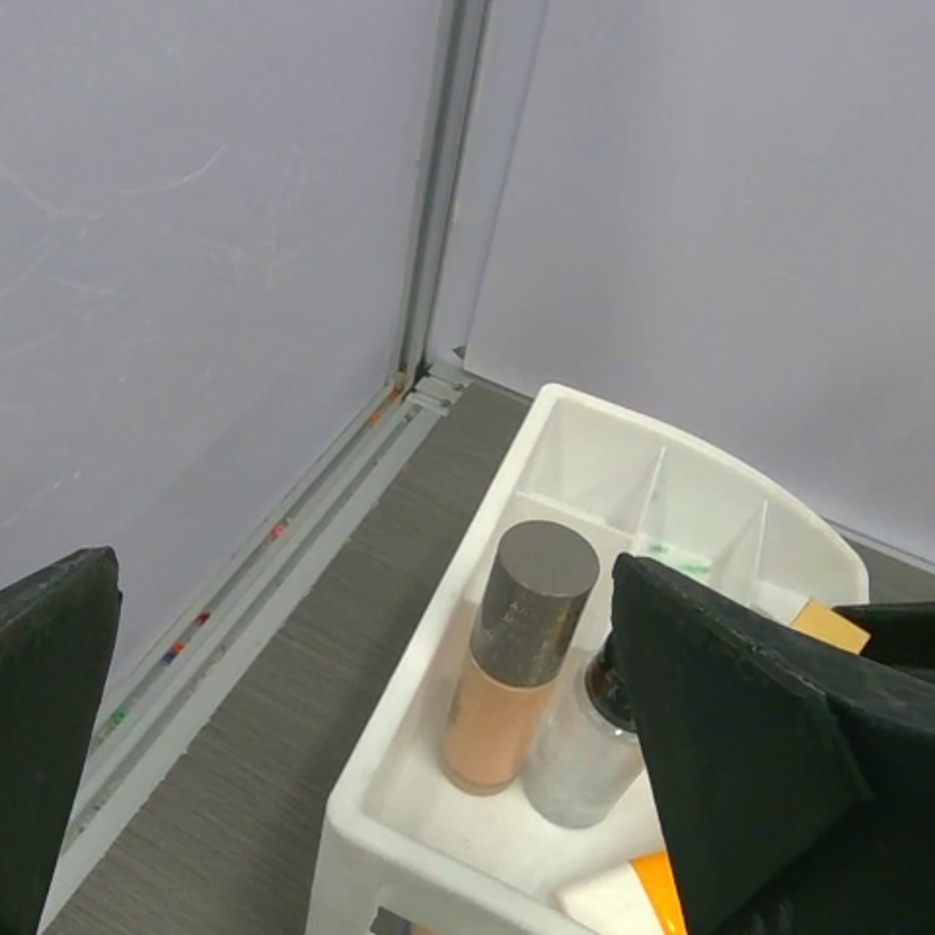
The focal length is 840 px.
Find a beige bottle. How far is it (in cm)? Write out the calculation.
Location: (540, 579)
Endpoints: (471, 641), (556, 674)
Size in pixels = √((556 − 471)² + (674 − 641)²) = 91 px
True size ≈ 2.8 cm
Distance = focal length × true size ÷ size in pixels = 840 × 2.8 ÷ 91 = 25.8 cm
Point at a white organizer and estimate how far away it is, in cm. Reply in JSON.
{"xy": [719, 526], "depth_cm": 39.2}
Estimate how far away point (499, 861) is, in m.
0.294
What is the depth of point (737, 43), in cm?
57.2
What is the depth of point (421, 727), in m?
0.311
